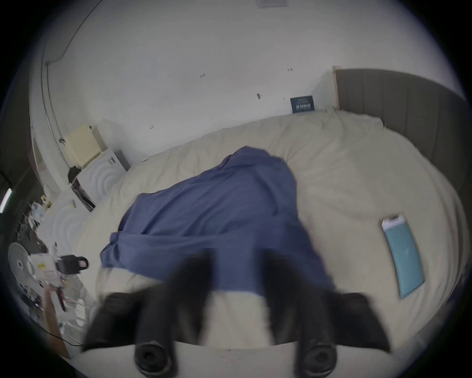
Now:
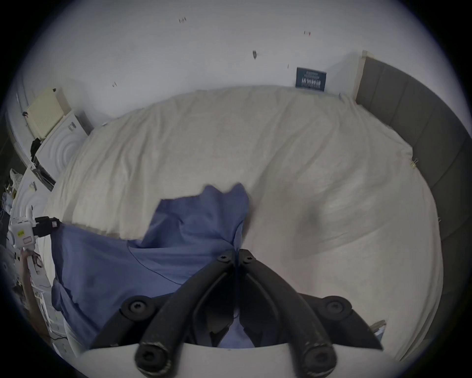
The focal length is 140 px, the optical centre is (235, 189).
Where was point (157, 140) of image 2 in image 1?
[206, 157]
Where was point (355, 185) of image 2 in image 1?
[332, 149]
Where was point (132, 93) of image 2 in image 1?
[168, 135]
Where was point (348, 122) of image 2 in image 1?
[329, 123]
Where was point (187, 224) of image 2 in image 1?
[241, 179]
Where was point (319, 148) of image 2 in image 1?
[308, 140]
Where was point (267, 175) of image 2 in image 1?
[280, 156]
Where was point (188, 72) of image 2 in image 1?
[213, 116]
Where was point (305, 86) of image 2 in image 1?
[299, 110]
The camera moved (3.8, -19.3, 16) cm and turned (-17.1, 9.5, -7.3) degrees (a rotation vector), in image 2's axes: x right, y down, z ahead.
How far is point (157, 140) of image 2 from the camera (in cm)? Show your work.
Same point in image 1: (206, 157)
Lens distortion: too large to triangulate
Depth ≈ 36.6 cm
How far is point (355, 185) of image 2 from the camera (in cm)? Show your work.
Same point in image 1: (332, 149)
Lens distortion: too large to triangulate
Depth ≈ 20.5 cm
